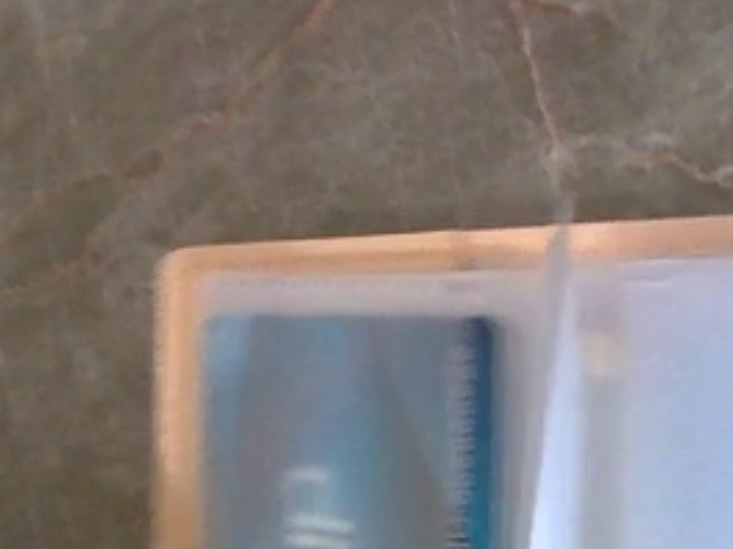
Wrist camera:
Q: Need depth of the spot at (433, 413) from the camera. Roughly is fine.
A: 15 cm
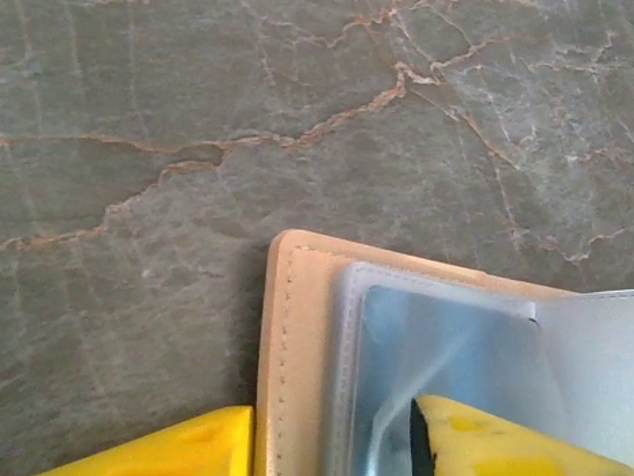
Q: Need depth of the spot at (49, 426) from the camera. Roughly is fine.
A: 8 cm
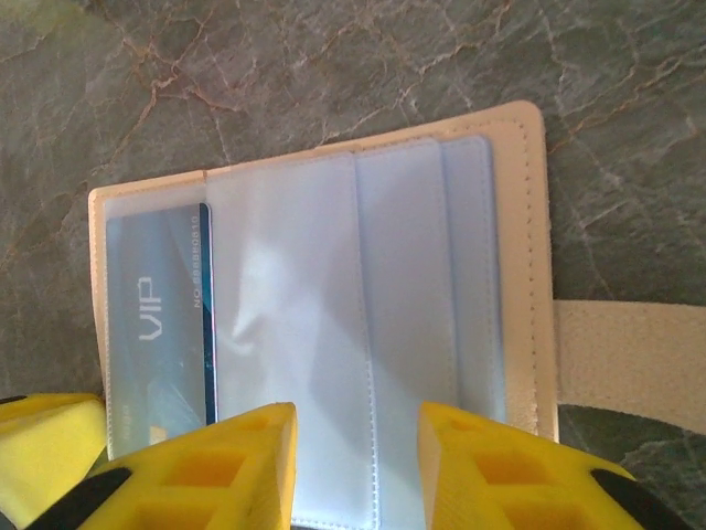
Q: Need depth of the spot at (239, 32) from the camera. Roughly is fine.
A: 14 cm
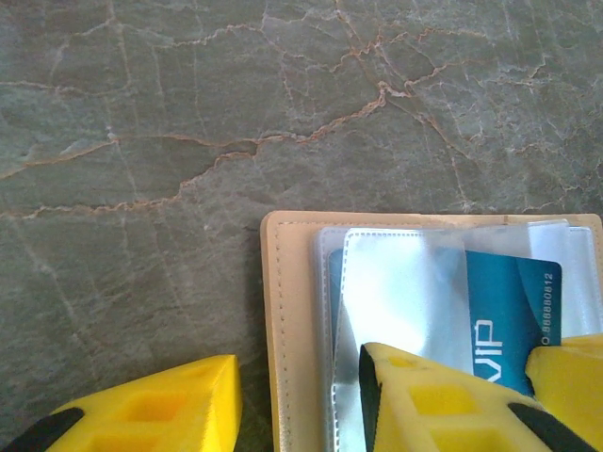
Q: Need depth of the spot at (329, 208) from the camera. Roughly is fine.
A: 11 cm
